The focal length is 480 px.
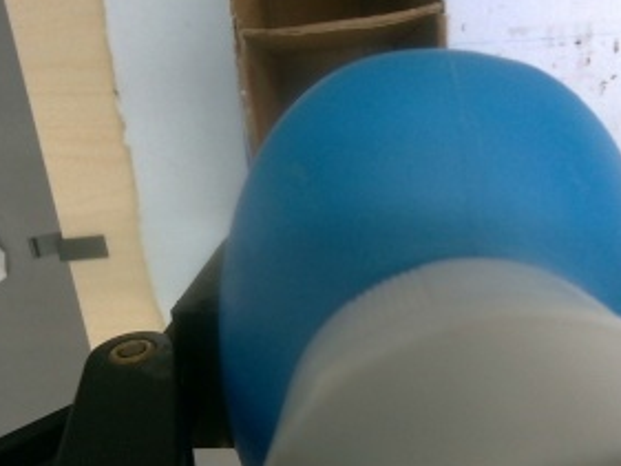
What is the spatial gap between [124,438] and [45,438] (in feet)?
0.083

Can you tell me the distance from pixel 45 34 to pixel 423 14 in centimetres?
32.7

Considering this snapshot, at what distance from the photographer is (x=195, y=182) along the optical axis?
0.421 meters

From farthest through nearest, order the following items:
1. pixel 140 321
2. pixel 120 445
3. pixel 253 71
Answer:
pixel 140 321, pixel 253 71, pixel 120 445

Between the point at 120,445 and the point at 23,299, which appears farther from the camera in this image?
the point at 23,299

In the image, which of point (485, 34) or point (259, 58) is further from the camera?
point (485, 34)

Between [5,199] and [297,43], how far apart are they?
109.9 cm

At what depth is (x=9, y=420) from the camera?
1.263m

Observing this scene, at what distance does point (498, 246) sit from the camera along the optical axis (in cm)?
7.4

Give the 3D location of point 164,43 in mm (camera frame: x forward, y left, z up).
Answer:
(395, 115, 151)

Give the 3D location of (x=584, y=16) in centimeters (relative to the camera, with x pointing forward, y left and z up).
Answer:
(36.4, -21.7, 17.2)

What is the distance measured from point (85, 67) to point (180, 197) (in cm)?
12.8

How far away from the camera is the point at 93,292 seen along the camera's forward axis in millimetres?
463

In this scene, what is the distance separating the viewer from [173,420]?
7.1cm

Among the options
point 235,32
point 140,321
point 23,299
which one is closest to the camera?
point 235,32

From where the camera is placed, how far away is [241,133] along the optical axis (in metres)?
0.408

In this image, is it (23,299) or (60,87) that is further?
(23,299)

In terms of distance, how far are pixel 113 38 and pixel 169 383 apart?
387mm

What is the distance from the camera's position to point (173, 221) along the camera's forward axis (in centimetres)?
43.0

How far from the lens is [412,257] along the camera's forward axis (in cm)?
7.5

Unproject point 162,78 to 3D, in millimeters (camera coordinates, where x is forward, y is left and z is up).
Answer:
(401, 118, 125)

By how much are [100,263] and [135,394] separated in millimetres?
410

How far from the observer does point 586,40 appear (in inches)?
14.51
